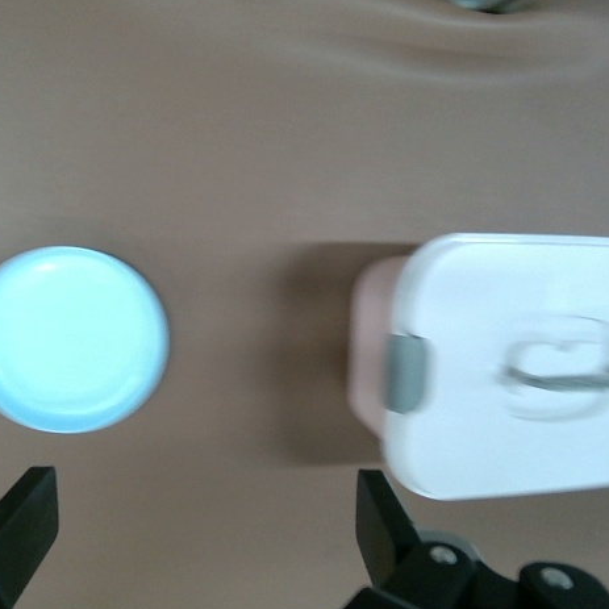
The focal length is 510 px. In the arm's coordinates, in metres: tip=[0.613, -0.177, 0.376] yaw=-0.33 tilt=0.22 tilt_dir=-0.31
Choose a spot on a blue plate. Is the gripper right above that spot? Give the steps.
Blue plate: pixel (66, 341)
Where the gripper would land: (149, 337)
Error right in the image ≈ -0.081 m
Error up in the image ≈ 0.000 m
Image right, in the arm's axes = (cos(yaw), sin(yaw)) = (cos(-0.33), sin(-0.33)) = (0.946, -0.324)
Image up, in the arm's axes = (-sin(yaw), cos(yaw)) = (0.324, 0.946)
Move = error right × image right + error up × image up = -0.081 × (0.946, -0.324) + 0.000 × (0.324, 0.946) = (-0.077, 0.026) m
Goal = tip + move = (0.613, -0.177) + (-0.077, 0.026) = (0.536, -0.151) m
Distance to move = √((-0.077)² + 0.026²) = 0.081 m
Lined up (within 0.02 m)? 0.081 ≥ 0.02, so no
